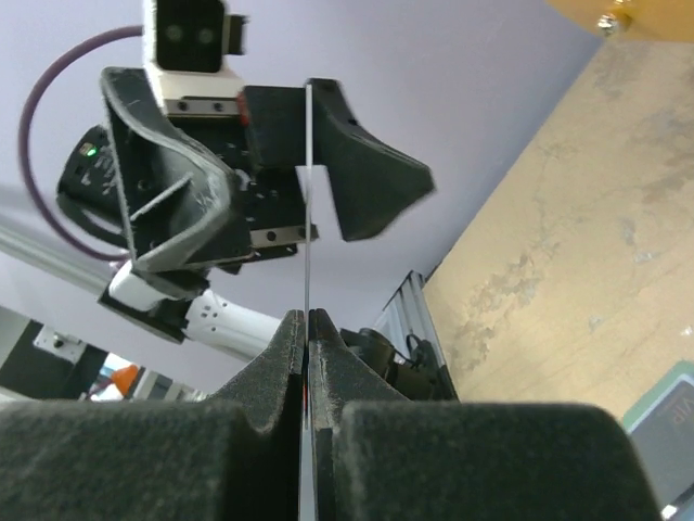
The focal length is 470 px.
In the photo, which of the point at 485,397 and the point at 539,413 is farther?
the point at 485,397

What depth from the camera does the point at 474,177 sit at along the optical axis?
0.789 meters

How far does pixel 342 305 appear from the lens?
90.0cm

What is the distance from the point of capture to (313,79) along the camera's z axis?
0.907 ft

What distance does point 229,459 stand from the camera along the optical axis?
1.36 inches

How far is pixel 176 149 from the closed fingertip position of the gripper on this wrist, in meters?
0.093

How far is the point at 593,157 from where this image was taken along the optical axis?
55.3cm

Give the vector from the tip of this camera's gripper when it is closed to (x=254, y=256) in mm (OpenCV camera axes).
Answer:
(-39, -20, 111)

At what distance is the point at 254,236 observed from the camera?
25.6 cm

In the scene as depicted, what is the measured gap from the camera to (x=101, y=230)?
302 mm

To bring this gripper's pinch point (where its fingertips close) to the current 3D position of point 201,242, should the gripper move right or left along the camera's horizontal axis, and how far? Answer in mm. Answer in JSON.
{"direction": "left", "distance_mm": 47}

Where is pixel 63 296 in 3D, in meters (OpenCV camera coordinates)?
(-0.652, 0.083, 1.028)

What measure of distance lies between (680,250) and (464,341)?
0.274 metres

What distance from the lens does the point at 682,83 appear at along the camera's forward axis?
48.3cm

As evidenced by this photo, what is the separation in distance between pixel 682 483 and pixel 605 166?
0.337 m

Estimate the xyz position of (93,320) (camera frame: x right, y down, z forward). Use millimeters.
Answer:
(-600, 142, 1066)

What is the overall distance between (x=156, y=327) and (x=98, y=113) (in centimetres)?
38.0

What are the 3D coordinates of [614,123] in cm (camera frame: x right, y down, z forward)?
(29.7, -15.3, 54.8)

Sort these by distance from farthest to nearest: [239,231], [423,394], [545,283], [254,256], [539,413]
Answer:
[423,394]
[545,283]
[254,256]
[239,231]
[539,413]

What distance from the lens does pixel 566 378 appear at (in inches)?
17.25

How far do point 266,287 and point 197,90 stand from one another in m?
0.622

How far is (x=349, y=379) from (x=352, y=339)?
1.600 ft

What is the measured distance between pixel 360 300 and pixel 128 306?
0.449m

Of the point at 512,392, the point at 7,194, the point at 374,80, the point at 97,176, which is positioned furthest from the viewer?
the point at 7,194

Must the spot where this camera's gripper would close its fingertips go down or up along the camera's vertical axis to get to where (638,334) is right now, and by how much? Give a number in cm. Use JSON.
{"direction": "down", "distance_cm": 4.2}

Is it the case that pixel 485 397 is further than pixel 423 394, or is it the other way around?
pixel 423 394

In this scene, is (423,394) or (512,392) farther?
(423,394)
